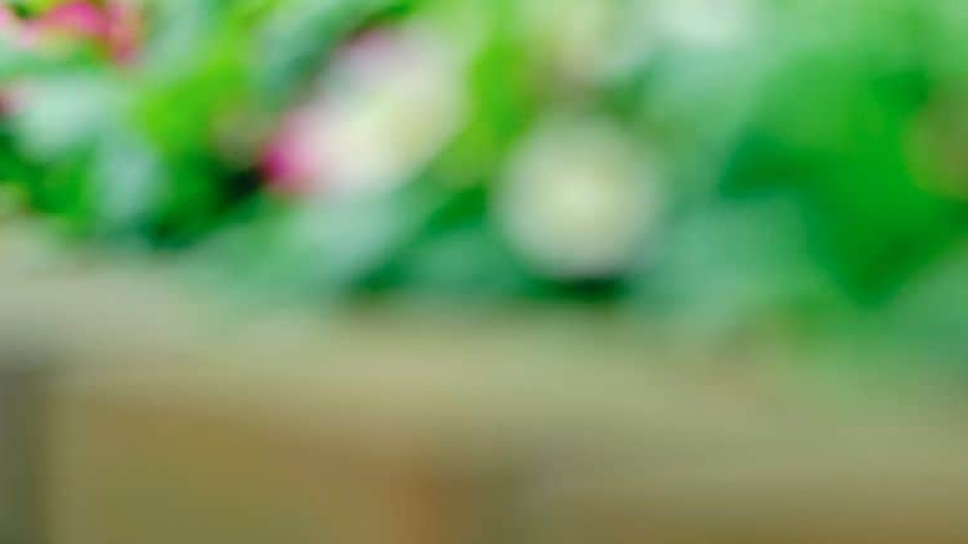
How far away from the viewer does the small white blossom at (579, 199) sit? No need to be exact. 27 in
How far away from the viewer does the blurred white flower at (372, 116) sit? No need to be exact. 29 in
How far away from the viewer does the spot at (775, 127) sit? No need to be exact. 27 in
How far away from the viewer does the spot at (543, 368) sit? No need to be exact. 26 in
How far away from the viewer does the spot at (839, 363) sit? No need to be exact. 26 in
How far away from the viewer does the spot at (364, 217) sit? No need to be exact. 28 in
